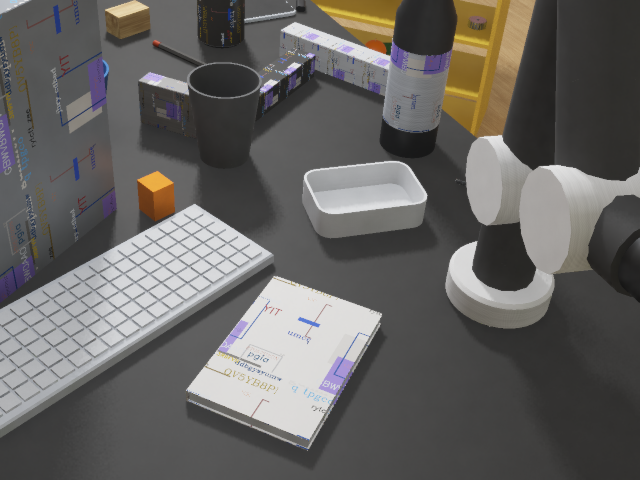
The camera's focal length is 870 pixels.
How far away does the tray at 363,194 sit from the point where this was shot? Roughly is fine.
~1.08 m
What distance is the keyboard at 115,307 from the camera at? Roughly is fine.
~0.88 m
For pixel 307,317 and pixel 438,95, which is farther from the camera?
pixel 438,95
